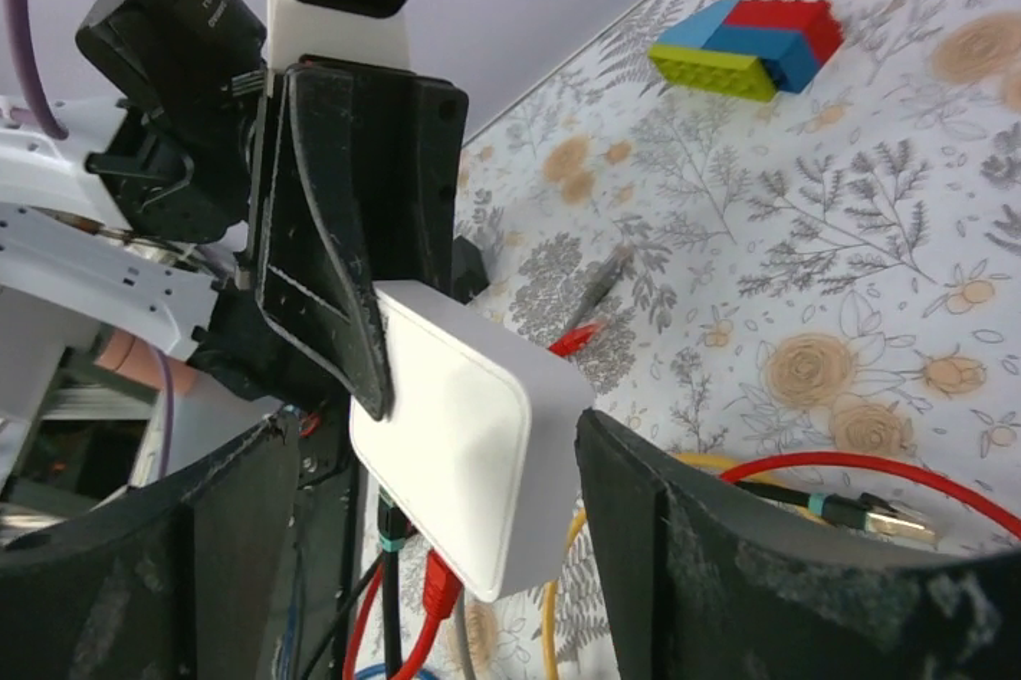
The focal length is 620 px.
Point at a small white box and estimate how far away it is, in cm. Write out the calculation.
Pixel: (466, 453)
Opposite edges: (443, 557), (489, 321)
Size in pixels = sqrt((489 - 443)^2 + (557 - 321)^2) = 240 px
Actual size: about 7.1 cm
Depth = focal length * actual size / size in pixels = 620 * 7.1 / 240 = 18.3 cm
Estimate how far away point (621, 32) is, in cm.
53.4
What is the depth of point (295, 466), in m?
0.141
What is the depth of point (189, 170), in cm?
31.7
